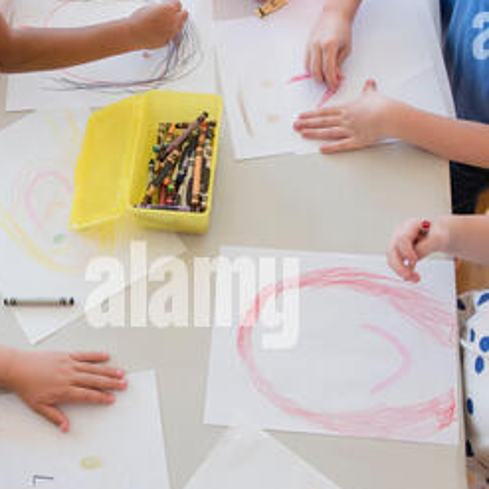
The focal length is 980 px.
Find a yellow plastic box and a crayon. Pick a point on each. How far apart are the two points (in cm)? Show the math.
Yellow plastic box: pixel (131, 157), depth ≈ 108.8 cm
Crayon: pixel (198, 167), depth ≈ 108.5 cm
Gap across the image ≈ 7.5 cm
Depth gap = 108.8 − 108.5 = 0.3 cm
Distance = √(gap across the image² + depth gap²) = √(7.5² + 0.3²) = 7.5 cm
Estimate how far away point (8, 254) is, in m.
1.10
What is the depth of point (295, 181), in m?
1.12
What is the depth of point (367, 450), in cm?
98.6
